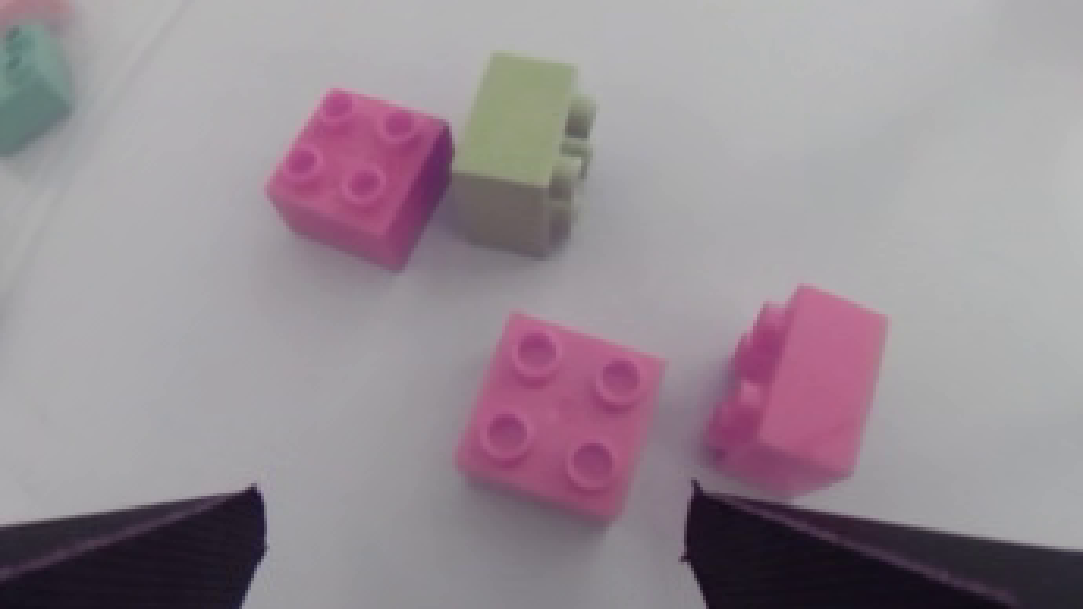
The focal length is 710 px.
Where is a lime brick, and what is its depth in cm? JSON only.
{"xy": [525, 149], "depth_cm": 13.4}
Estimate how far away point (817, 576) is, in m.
0.07
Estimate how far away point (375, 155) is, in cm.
15.2
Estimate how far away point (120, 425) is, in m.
0.15
